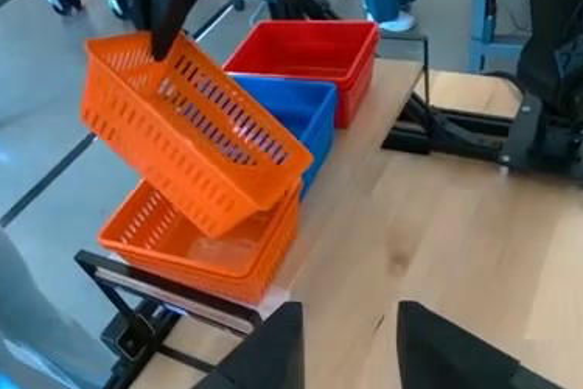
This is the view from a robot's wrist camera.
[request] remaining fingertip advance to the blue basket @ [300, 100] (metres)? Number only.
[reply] 0.437
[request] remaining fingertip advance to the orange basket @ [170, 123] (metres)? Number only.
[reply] 0.229
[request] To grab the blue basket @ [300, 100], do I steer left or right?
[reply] left
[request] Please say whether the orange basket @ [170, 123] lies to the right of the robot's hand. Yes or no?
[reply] no
